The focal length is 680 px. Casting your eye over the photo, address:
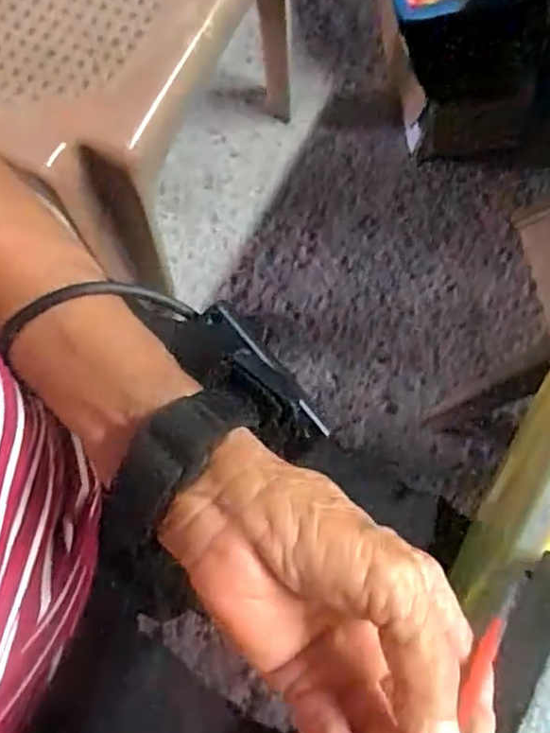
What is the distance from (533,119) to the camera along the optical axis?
91.4cm

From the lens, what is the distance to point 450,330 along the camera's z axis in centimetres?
96.1

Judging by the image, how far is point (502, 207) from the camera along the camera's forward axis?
951 mm

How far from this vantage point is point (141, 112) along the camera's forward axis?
545 mm

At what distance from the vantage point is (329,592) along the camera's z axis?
204mm

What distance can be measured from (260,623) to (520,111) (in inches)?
34.51

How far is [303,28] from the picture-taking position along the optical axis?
102.6 centimetres

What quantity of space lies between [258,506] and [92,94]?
18.75 inches

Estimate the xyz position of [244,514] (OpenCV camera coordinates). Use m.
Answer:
(-0.010, 0.046, 0.215)

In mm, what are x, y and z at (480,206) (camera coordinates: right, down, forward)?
(289, -229, 964)

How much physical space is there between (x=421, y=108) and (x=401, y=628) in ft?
2.783

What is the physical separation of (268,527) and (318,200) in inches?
33.05

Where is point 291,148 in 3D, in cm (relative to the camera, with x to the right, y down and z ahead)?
(2.2, -31.5, 96.6)

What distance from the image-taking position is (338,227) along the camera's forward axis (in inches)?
39.09

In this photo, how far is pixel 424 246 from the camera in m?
0.977

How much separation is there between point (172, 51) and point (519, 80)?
1.709 ft

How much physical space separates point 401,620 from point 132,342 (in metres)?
0.130

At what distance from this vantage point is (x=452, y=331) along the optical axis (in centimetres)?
95.9
